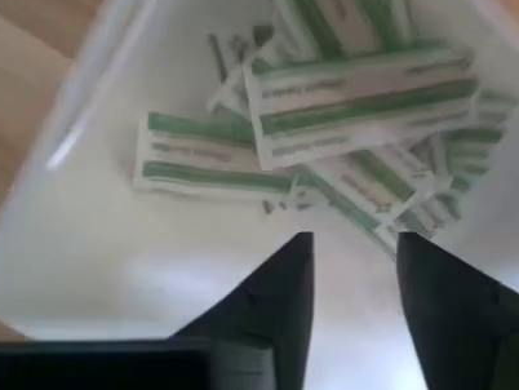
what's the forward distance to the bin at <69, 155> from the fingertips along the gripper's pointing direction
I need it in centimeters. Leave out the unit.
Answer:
6.6
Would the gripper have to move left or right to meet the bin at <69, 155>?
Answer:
left
